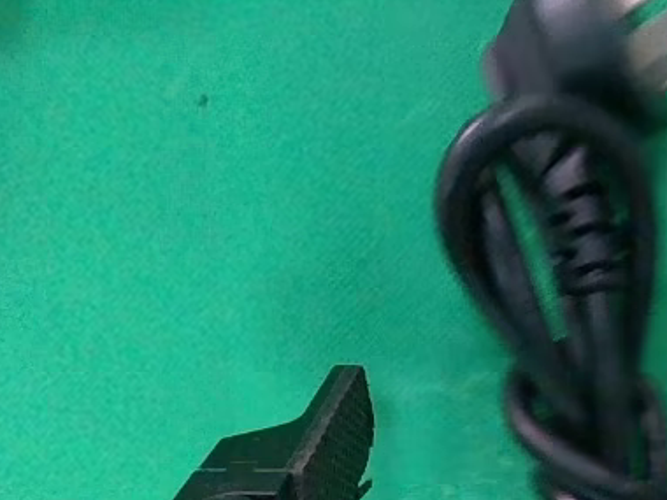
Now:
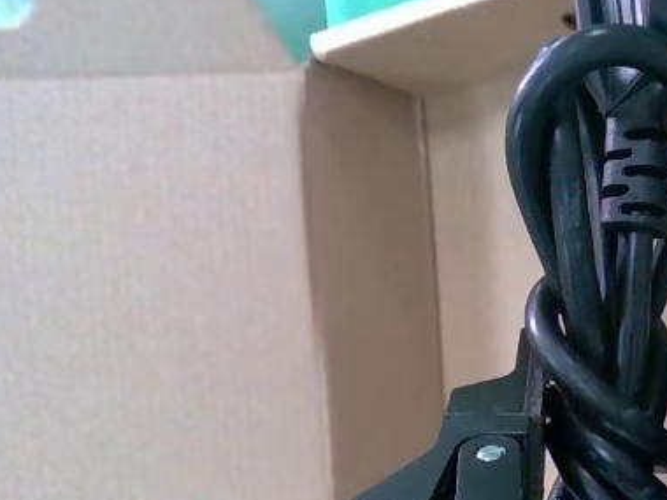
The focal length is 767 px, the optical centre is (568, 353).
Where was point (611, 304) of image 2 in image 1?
moved
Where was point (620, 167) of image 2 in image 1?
moved
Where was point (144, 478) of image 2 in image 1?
out of view
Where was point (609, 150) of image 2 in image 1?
moved
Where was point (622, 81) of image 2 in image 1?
moved
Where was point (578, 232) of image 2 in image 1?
moved
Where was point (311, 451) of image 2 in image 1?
out of view
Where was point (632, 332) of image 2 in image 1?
moved
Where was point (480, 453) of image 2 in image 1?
on the gripper
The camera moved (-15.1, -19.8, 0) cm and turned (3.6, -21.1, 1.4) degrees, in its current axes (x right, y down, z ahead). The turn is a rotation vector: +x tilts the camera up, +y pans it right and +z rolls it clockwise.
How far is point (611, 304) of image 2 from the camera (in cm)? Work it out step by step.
Same point in image 1: it moved, so can't triangulate
Depth by eye: about 14.2 cm
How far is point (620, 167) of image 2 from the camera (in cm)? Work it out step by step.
Same point in image 1: it moved, so can't triangulate
Depth by eye: about 13.4 cm
